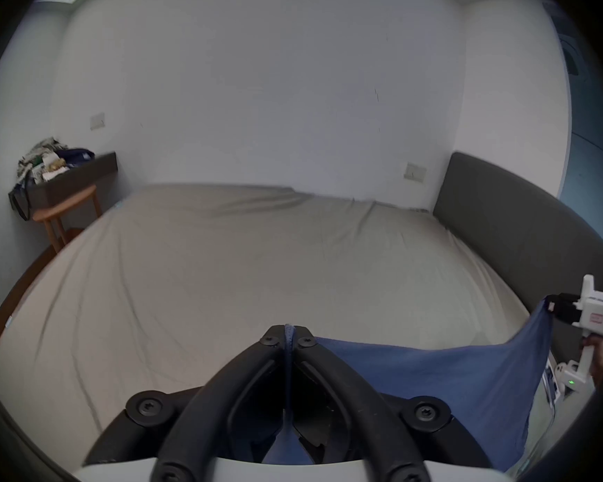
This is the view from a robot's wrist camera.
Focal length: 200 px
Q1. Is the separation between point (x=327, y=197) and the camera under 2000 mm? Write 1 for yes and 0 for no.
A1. 1

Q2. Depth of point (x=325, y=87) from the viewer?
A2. 835 mm

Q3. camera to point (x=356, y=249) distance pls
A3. 717 mm

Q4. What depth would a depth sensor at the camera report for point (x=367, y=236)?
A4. 811 mm

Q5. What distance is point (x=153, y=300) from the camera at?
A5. 377 mm

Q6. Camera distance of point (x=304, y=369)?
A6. 74 mm

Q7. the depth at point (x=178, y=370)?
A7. 269 mm

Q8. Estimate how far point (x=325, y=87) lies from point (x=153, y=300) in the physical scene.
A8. 1167 mm

